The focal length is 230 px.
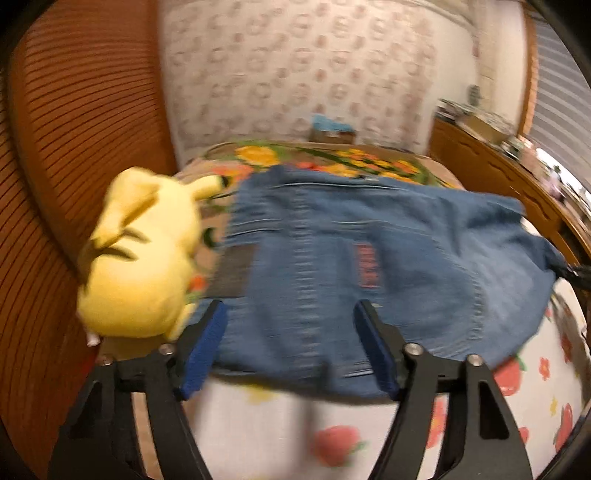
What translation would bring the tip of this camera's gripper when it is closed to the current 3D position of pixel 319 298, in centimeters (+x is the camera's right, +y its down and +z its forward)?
(2.5, 0.8, 5.9)

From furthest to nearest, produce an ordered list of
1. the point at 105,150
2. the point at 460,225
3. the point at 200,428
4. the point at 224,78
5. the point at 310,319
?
1. the point at 224,78
2. the point at 105,150
3. the point at 460,225
4. the point at 310,319
5. the point at 200,428

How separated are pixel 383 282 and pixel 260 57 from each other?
1843mm

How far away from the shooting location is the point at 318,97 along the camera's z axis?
1.546 m

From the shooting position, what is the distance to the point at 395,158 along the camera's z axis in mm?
1180

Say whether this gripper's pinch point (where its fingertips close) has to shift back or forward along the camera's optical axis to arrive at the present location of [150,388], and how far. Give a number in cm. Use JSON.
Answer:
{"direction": "back", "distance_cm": 8.0}

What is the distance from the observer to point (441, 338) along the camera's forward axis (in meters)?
0.158

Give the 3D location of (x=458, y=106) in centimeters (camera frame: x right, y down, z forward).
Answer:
(144.0, -119.7, 124.9)

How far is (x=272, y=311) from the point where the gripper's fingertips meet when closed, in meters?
0.054

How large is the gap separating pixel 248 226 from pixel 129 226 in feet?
0.852

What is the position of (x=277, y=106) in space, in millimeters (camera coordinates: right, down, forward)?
(-94, -1126, 1573)

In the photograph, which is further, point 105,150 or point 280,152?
point 280,152

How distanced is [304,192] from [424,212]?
0.174 meters

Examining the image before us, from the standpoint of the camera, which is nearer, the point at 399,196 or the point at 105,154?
the point at 399,196

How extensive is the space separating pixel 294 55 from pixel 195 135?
105.6 cm

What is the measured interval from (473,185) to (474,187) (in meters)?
0.013

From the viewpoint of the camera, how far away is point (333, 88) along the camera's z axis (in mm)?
1494

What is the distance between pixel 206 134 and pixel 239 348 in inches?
76.98

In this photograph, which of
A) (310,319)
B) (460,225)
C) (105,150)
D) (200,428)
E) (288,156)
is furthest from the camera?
(288,156)

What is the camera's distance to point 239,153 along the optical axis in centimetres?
103.8

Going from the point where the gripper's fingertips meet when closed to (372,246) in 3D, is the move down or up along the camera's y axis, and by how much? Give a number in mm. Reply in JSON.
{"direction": "up", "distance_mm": 36}

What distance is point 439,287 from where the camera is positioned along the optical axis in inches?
7.82

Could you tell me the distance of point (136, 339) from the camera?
0.360 m

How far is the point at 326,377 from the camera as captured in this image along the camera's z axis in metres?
0.135

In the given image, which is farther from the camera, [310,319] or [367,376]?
[310,319]

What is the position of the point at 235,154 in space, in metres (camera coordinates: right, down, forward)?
(-0.268, -0.459, 1.033)

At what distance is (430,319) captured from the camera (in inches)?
6.82
